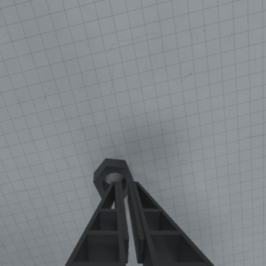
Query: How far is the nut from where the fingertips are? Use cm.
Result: 2 centimeters.
